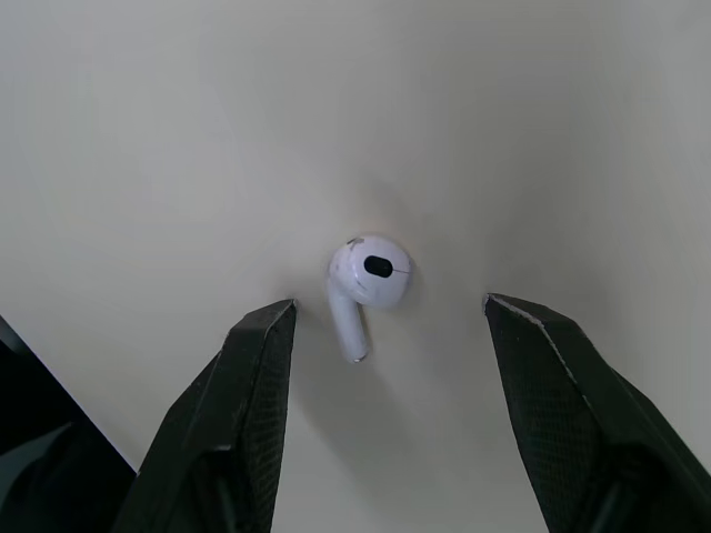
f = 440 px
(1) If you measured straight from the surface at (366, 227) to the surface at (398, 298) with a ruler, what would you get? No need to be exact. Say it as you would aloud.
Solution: Two centimetres.
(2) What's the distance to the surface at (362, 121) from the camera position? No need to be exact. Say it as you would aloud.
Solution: Nine centimetres.
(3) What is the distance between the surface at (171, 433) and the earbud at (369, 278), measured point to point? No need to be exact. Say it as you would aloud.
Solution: Five centimetres.
